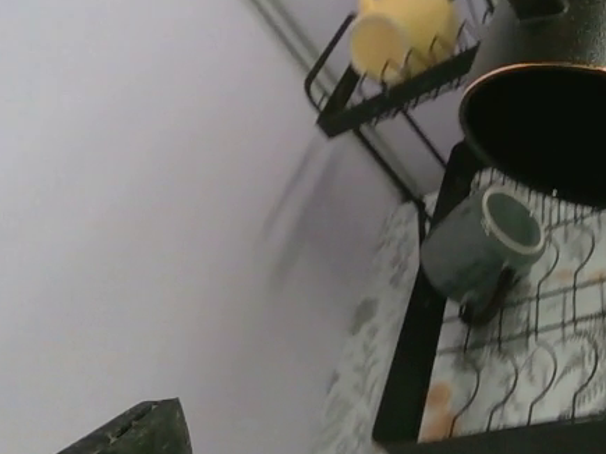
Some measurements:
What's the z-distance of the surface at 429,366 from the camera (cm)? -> The surface at 429,366 sits about 53.7 centimeters away.
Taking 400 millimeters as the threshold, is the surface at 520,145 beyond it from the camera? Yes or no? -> no
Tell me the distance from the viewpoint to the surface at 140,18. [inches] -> About 24.5 inches.
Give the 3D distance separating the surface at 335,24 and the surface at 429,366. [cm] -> Around 45.2 centimeters.
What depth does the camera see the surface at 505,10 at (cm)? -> It's about 17.5 centimeters away.
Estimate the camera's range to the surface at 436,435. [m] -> The camera is 0.515 meters from the surface at 436,435.
